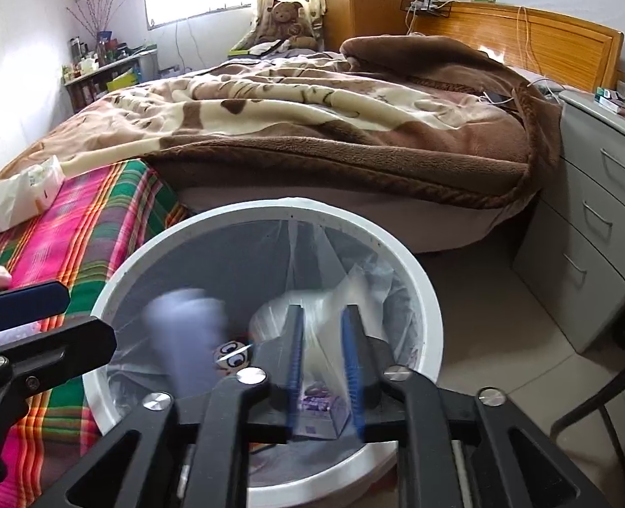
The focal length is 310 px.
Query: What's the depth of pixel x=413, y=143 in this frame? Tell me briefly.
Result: Pixel x=413, y=143 is at a depth of 550 mm.
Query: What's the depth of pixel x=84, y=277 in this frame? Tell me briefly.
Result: Pixel x=84, y=277 is at a depth of 222 mm.
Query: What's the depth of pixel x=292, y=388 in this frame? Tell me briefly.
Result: Pixel x=292, y=388 is at a depth of 76 mm.
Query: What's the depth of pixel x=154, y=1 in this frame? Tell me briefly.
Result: Pixel x=154, y=1 is at a depth of 1631 mm.
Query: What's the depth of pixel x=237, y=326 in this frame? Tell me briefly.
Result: Pixel x=237, y=326 is at a depth of 294 mm.
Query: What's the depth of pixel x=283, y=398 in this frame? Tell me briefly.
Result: Pixel x=283, y=398 is at a depth of 74 mm.
